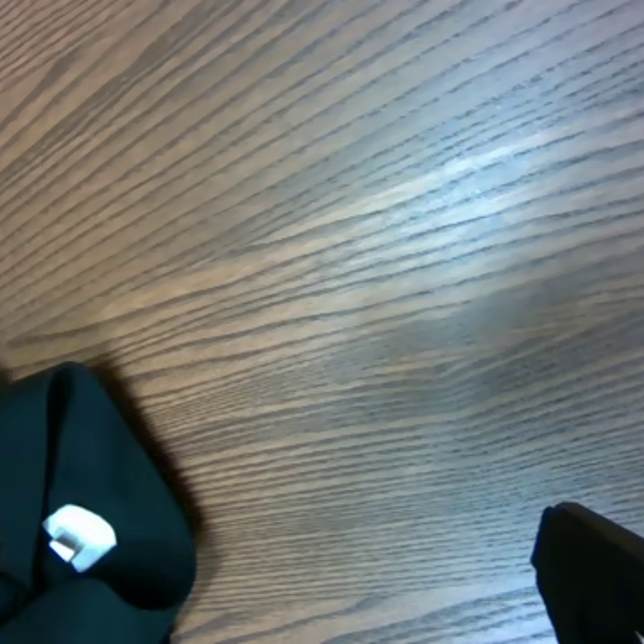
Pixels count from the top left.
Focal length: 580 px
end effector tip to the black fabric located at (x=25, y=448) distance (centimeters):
20.7
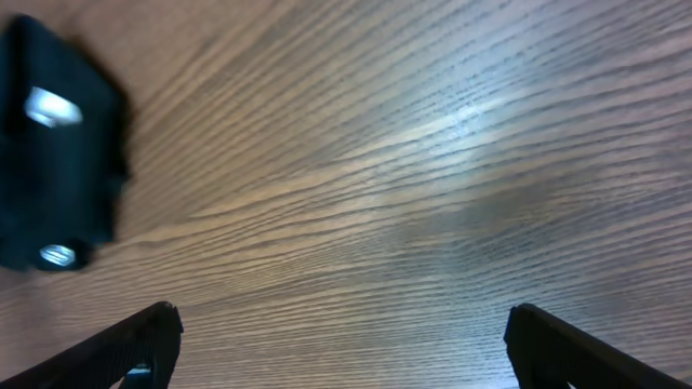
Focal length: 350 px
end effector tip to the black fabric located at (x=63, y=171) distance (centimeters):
31.3
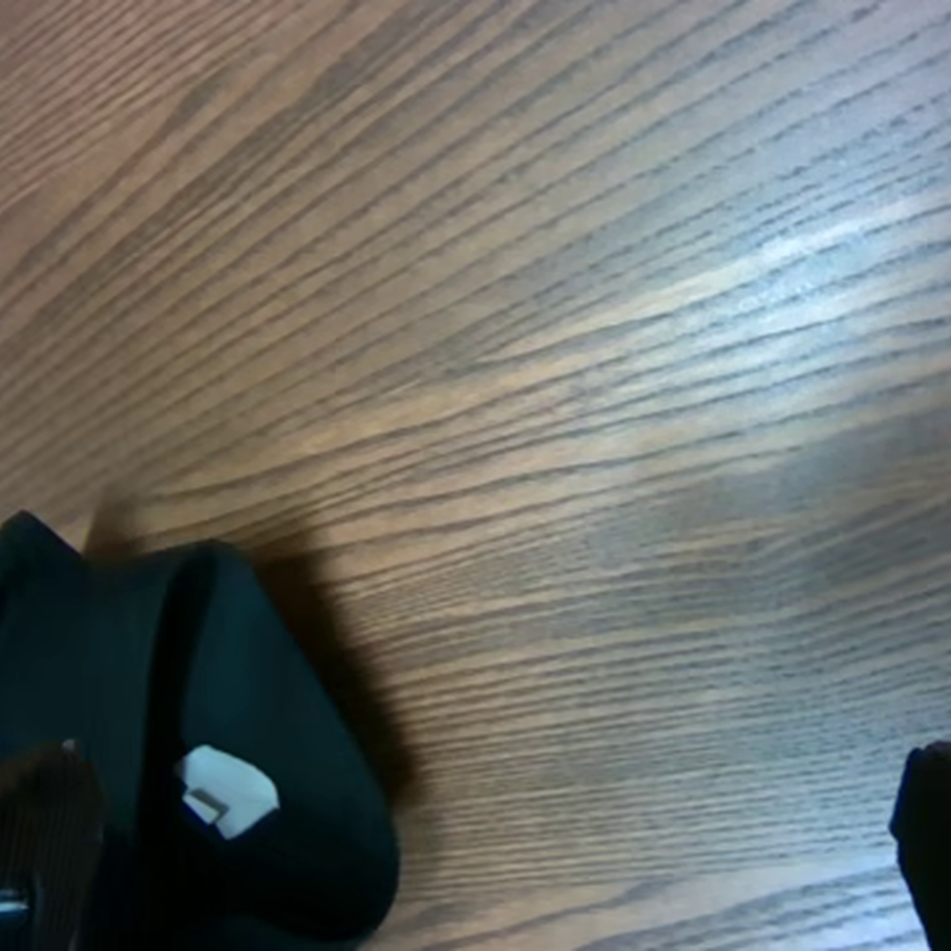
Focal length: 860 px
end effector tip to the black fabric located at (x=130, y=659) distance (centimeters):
20.6
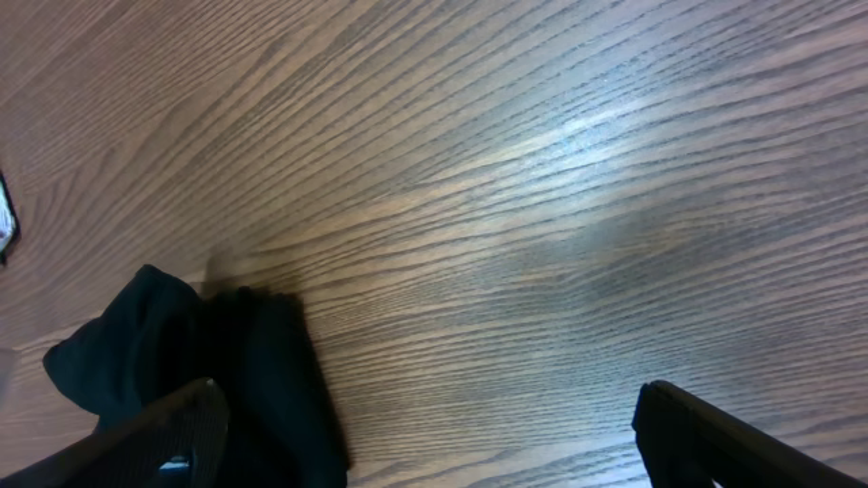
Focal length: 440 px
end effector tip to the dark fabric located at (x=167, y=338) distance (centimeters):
23.2
